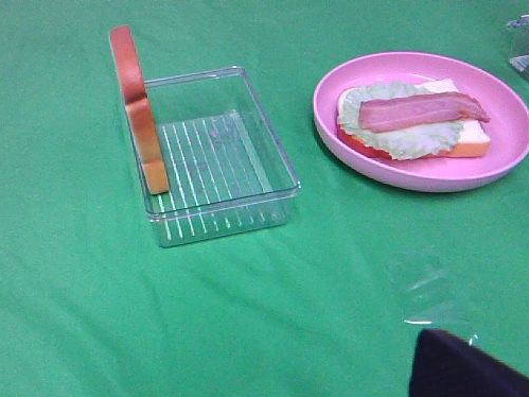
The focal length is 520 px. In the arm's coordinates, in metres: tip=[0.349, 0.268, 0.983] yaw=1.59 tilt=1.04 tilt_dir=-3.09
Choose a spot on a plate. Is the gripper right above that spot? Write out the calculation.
Plate: at (424, 175)
Going straight down, the gripper lands: below the image
Error right in the image ≈ 0.193 m
Error up in the image ≈ 0.281 m
Image right, in the arm's axes = (cos(yaw), sin(yaw)) = (cos(1.59), sin(1.59)) = (-0.019, 1.000)
Image up, in the arm's axes = (-sin(yaw), cos(yaw)) = (-1.000, -0.019)
Move = error right · image right + error up · image up = 0.193 · (-0.019, 1.000) + 0.281 · (-1.000, -0.019) = (-0.285, 0.188) m
Goal = tip + move = (0.349, 0.268) + (-0.285, 0.188) = (0.064, 0.456) m
Distance to move = √((-0.285)² + 0.188²) = 0.341 m
Lined up (within 0.02 m)? 0.341 ≥ 0.02, so no
